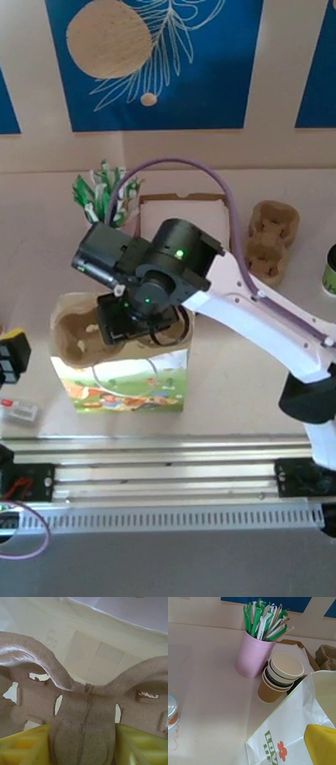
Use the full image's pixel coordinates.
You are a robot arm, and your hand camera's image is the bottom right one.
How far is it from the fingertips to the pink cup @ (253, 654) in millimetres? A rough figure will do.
~357 mm
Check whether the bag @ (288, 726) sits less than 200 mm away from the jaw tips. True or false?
true
